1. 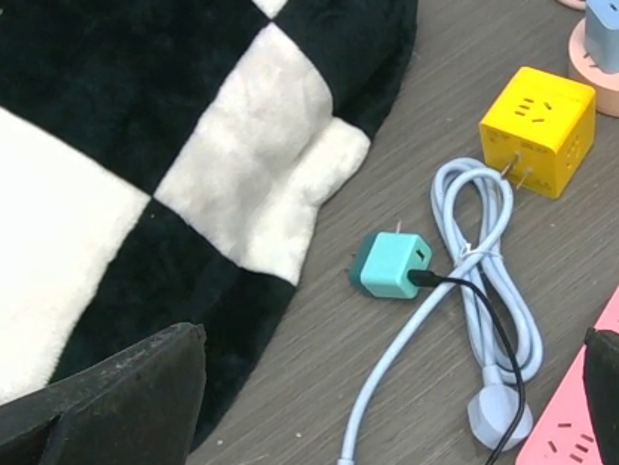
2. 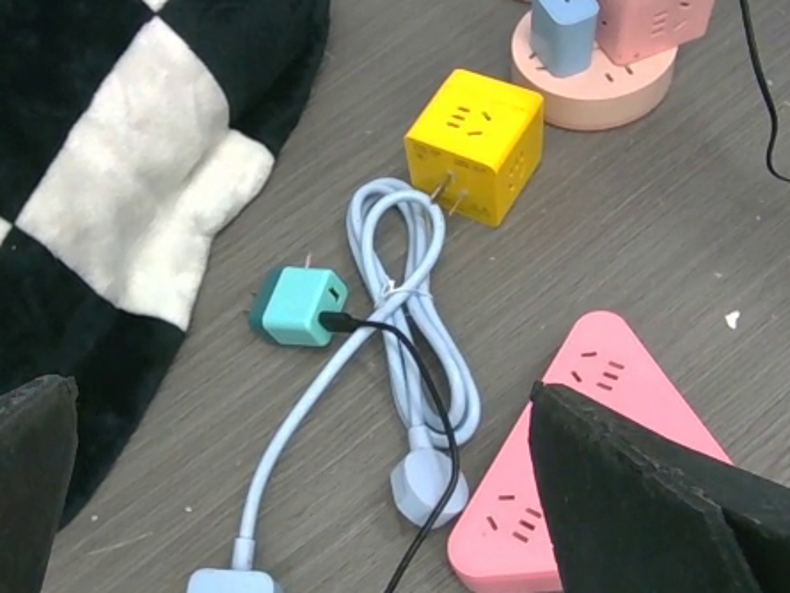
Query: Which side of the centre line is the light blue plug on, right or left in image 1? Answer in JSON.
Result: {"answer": "right"}
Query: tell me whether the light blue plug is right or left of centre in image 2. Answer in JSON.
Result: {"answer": "right"}
